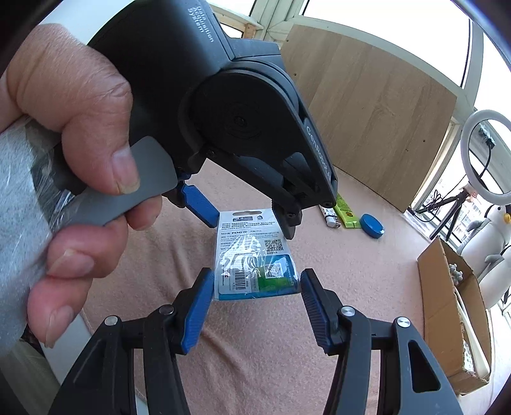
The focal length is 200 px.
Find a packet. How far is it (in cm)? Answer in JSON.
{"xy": [254, 265], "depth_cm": 13.4}
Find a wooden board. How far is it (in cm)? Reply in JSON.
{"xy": [382, 116], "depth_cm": 38.2}
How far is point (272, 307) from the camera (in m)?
0.16
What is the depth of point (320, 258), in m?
0.22
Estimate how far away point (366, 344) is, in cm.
5.3
